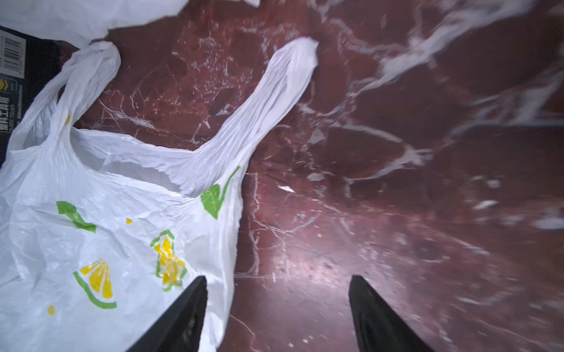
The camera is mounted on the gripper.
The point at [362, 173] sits 16.0 centimeters from the camera.
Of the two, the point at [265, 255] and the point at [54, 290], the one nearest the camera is the point at [265, 255].
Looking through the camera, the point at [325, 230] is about 17.1 centimeters away.
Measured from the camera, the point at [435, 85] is 14.4 centimeters away.
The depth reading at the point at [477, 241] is 14.1 centimeters.
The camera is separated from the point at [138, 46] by 22.0 centimeters.
